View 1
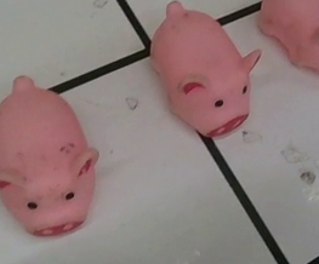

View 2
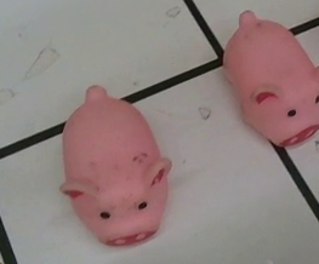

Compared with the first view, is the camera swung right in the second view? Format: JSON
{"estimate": "no"}

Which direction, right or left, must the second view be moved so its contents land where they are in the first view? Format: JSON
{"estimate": "left"}

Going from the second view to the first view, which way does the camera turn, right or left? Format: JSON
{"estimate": "right"}

